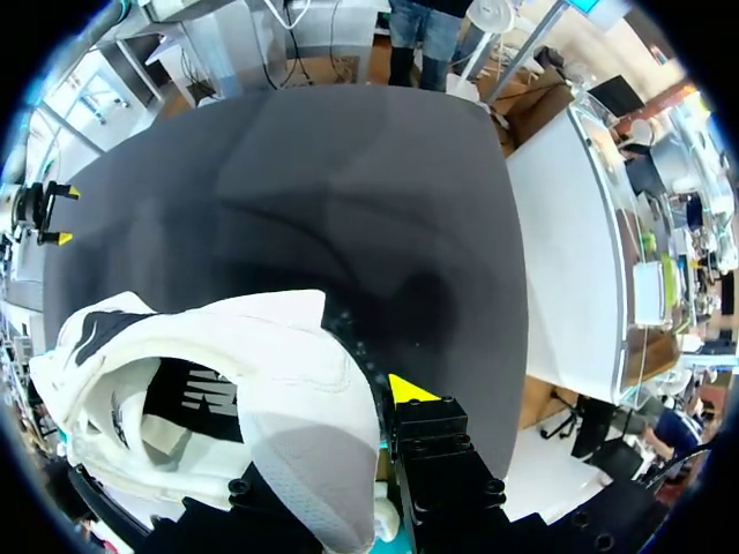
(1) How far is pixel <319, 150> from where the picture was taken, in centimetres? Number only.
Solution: 40.1
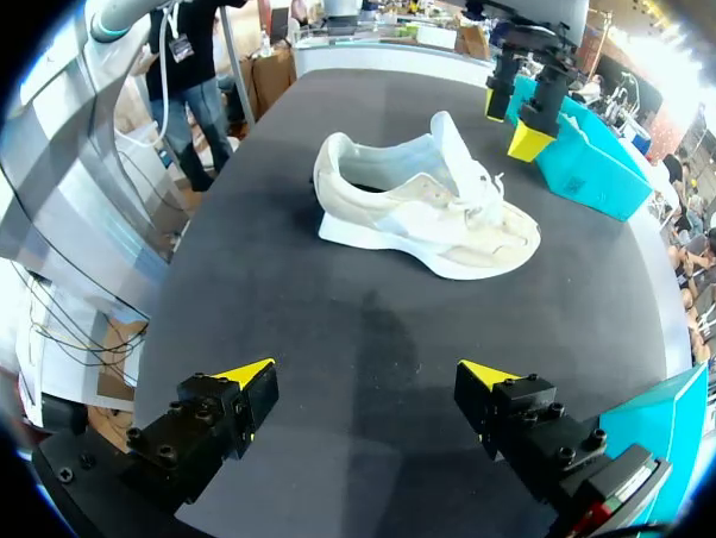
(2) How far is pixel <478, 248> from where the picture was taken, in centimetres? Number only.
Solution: 25.1
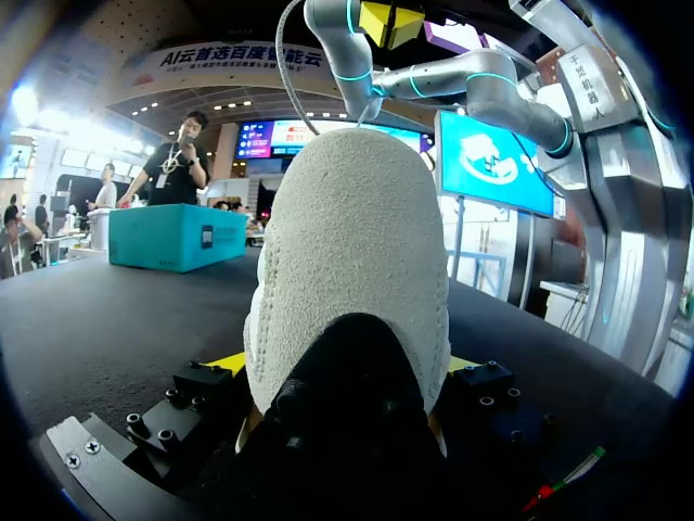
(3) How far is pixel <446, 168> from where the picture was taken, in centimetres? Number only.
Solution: 135.9
